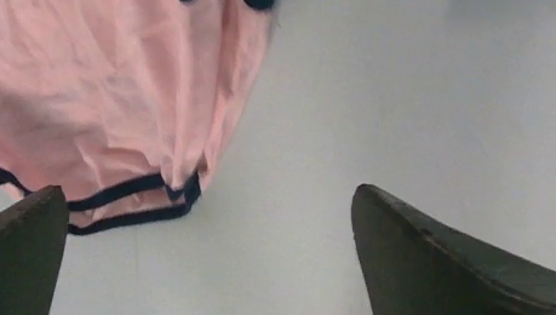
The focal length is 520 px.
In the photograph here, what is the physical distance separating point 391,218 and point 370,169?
0.081 metres

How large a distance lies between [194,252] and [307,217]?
7.6 cm

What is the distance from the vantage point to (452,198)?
194mm

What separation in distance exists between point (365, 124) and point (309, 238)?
6.2cm

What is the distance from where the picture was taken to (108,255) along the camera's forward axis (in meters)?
0.312

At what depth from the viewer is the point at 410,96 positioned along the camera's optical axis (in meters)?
0.185

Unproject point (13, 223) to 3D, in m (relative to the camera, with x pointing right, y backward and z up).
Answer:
(-0.056, -0.104, -0.014)

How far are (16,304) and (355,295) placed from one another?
0.158m

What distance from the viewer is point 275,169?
0.224m

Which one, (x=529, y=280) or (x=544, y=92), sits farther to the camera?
(x=544, y=92)

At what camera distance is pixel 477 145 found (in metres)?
0.182

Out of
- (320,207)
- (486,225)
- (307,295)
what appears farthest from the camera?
(307,295)

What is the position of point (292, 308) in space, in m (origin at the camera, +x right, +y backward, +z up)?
(0.006, -0.255, -0.072)

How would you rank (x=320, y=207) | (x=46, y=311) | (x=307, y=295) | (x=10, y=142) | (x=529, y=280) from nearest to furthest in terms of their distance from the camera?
(x=529, y=280) → (x=46, y=311) → (x=320, y=207) → (x=307, y=295) → (x=10, y=142)

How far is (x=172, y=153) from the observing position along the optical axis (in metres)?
0.227

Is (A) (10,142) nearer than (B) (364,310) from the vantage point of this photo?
No

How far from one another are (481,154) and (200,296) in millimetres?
168

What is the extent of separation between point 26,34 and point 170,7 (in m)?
0.098

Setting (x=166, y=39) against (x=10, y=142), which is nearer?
(x=166, y=39)

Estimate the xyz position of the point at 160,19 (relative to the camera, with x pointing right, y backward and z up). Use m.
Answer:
(-0.048, -0.205, 0.056)

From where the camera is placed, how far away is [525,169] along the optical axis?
17.8 centimetres

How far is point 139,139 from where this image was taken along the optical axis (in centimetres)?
25.6

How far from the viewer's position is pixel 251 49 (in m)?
0.203
